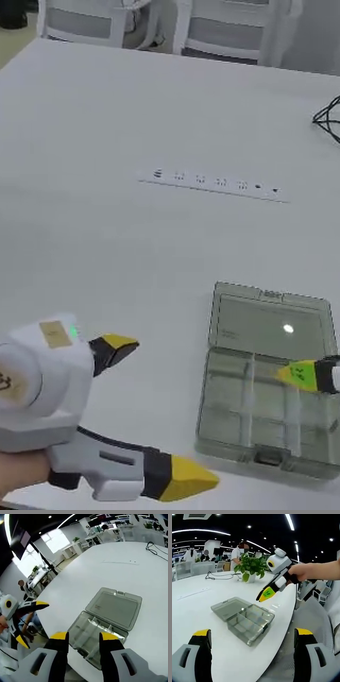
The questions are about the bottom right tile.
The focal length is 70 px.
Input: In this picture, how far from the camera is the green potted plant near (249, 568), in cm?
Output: The green potted plant near (249, 568) sits about 66 centimetres away.
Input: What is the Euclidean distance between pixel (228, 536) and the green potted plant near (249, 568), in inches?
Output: 199 inches or so.
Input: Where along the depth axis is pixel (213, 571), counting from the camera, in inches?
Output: Somewhere near 40 inches.
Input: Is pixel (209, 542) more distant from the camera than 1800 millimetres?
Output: yes
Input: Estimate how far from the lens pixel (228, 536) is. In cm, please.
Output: About 339 centimetres.
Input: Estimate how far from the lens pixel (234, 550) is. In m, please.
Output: Estimated at 1.34 metres.
